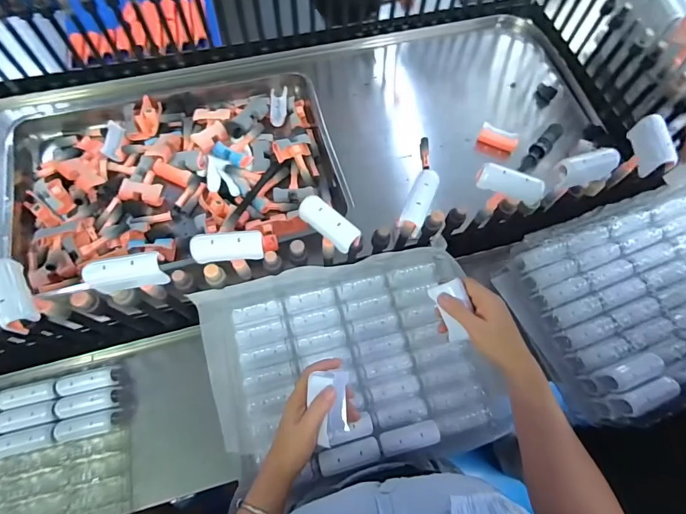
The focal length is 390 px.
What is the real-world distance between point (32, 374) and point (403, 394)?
0.575 metres

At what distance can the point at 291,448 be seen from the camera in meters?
0.416

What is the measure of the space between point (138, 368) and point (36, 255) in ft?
0.904

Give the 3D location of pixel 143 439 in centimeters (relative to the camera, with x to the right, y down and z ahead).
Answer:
(-29.4, 27.0, 57.1)

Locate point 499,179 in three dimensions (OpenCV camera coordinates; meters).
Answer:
(0.193, -0.094, 0.475)

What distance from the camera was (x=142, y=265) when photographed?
16.40 inches

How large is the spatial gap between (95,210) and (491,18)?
3.352 feet

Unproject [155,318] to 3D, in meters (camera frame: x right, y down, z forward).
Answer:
(-0.285, 0.094, 0.592)

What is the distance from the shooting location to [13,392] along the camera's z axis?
1.790 ft

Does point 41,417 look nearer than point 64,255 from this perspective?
Yes

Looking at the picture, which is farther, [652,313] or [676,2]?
[676,2]

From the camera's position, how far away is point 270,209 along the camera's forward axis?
73.8 centimetres

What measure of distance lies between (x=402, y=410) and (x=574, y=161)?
39.5 cm

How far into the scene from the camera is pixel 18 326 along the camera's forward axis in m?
0.408

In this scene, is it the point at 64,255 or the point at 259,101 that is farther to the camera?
the point at 259,101

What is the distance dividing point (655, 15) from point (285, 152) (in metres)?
0.801

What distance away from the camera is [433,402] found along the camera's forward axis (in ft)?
1.726

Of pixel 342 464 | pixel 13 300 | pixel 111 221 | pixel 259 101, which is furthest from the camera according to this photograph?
pixel 259 101

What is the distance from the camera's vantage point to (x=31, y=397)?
0.546 metres

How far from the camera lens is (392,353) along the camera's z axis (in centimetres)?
55.0

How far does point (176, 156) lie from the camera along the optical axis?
74.5 cm

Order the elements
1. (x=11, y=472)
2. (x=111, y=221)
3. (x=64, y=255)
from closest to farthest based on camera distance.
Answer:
(x=11, y=472) → (x=64, y=255) → (x=111, y=221)

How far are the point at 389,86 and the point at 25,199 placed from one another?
0.943 metres
